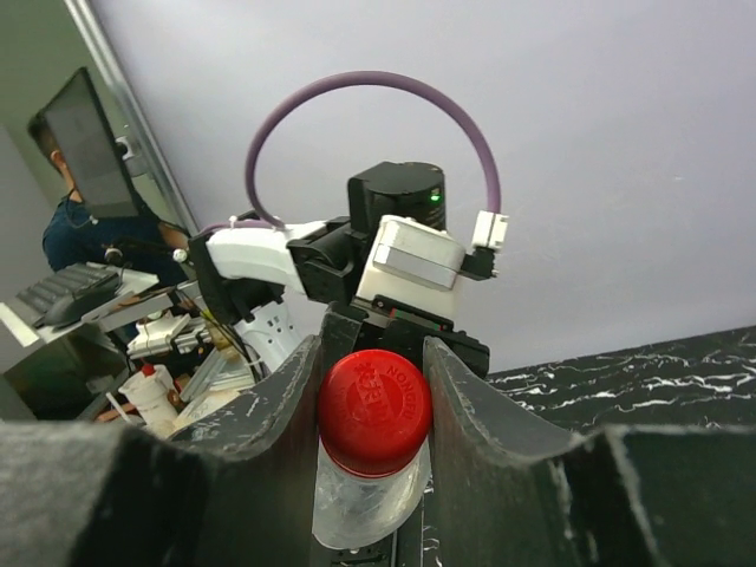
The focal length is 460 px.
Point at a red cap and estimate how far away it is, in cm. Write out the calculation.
Pixel: (373, 402)
Endpoints: (375, 350), (375, 476)
Size in the image = 476 - 350 = 126 px
Actual size ≈ 3.2 cm
Depth = focal length * actual size / size in the image = 460 * 3.2 / 126 = 11.7 cm
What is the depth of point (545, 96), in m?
0.713
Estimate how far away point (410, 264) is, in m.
0.226
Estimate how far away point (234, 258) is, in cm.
51.6
